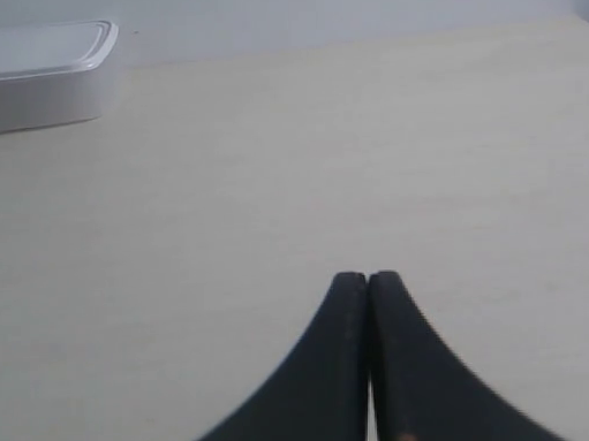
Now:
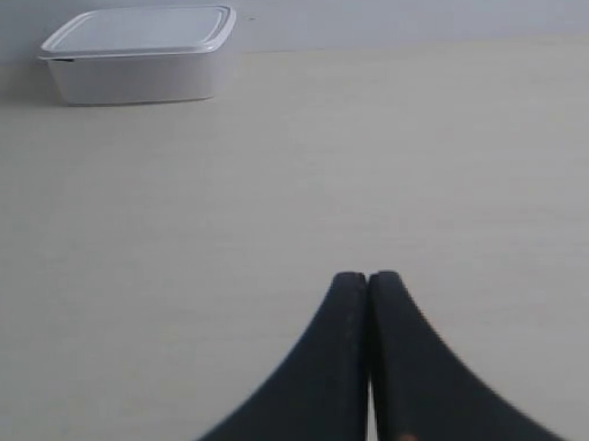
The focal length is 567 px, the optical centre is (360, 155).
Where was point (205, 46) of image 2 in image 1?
[85, 64]
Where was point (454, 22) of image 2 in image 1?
[346, 18]
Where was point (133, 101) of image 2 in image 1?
[12, 130]
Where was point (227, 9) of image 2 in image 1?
[108, 24]
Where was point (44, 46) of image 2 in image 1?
out of view
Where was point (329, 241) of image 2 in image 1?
[238, 250]
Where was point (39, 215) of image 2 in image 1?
out of view
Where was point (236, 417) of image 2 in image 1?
on the gripper
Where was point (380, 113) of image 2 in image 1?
[281, 115]
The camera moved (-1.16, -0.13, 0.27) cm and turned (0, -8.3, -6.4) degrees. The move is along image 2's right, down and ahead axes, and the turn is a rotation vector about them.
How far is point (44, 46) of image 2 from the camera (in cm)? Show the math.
In image 1: out of view, so can't triangulate
Estimated depth ≈ 58.2 cm
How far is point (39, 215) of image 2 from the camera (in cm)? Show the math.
In image 1: out of view, so can't triangulate
Estimated depth ≈ 45.0 cm
